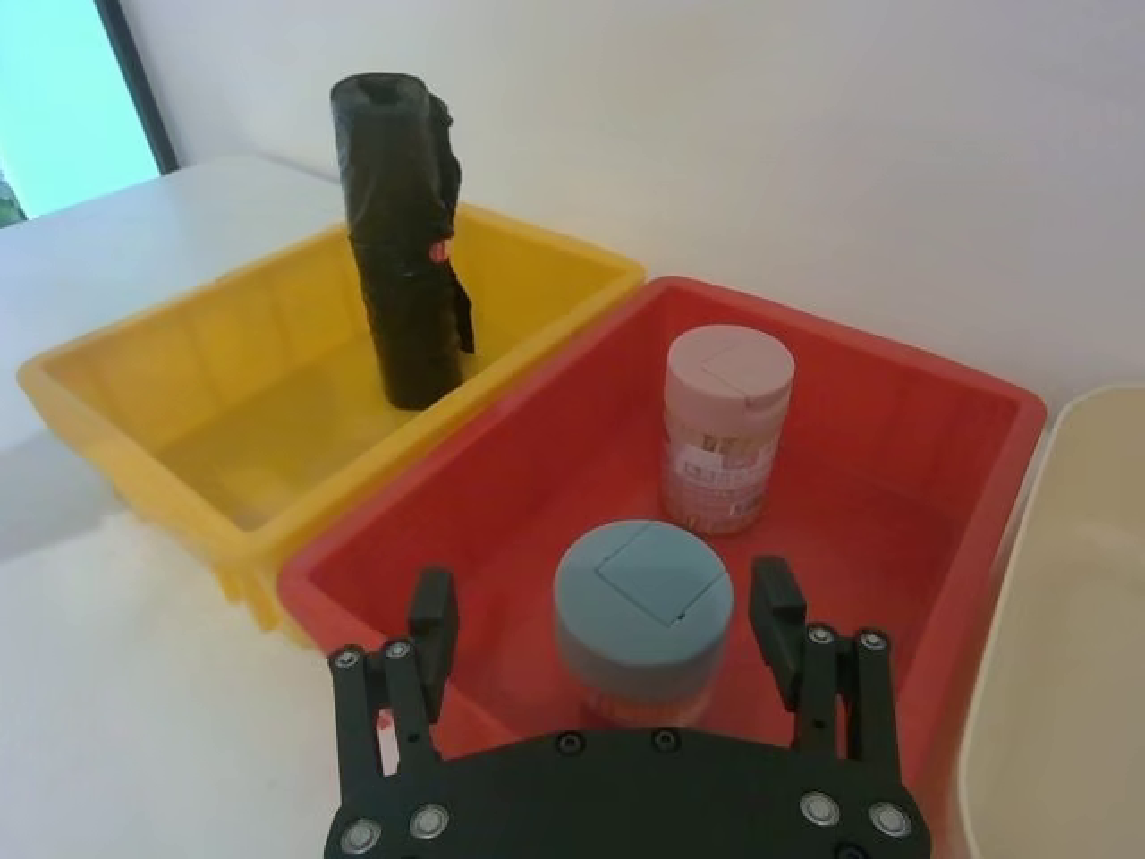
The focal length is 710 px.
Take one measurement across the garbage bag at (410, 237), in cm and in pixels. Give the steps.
Actual size ~ 4.9 cm
Endpoints: (350, 246), (453, 232)
Size in the image = sqrt((453 - 350)**2 + (246 - 232)**2) = 104 px
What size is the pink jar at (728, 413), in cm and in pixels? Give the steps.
Actual size ~ 9.0 cm
Endpoints: (724, 534), (731, 327)
Size in the image = sqrt((731 - 724)**2 + (534 - 327)**2) = 207 px
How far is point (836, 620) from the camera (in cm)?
27.9
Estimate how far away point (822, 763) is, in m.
0.105
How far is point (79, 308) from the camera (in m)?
0.473
